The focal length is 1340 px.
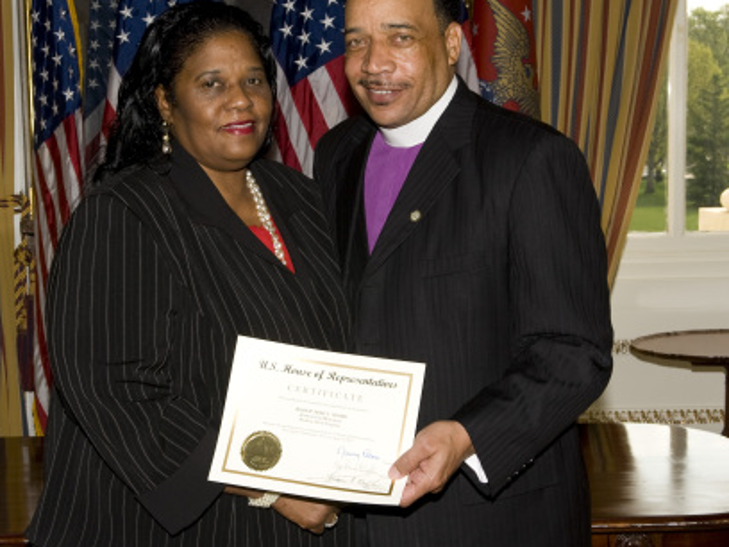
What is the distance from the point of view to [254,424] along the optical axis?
1.87m

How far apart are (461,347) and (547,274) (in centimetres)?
17

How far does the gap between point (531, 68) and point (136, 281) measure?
328 cm

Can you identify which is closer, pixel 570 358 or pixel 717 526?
pixel 570 358

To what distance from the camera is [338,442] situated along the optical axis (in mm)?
1881

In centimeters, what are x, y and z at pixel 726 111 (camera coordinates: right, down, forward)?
(163, -73, 612)

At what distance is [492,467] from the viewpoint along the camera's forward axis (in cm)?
198

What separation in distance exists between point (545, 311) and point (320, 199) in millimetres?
458

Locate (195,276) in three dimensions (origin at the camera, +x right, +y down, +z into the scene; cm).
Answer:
(-25, 0, 197)

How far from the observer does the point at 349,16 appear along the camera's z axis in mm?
2107

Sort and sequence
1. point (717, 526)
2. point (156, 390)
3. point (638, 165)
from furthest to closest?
point (638, 165) → point (717, 526) → point (156, 390)

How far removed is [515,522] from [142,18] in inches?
126

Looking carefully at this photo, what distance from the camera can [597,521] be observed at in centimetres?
272

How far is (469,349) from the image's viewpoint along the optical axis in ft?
6.73

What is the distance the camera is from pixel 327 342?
80.5 inches

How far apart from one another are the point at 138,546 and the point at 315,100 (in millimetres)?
3186

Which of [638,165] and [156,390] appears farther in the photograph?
[638,165]

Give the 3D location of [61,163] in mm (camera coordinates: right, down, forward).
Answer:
(-1141, -414, 5026)

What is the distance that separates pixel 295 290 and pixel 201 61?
1.26 ft

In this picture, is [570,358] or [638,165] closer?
[570,358]

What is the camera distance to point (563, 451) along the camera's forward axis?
2155 mm

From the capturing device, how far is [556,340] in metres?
2.01

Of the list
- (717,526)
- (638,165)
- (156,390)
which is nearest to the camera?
(156,390)
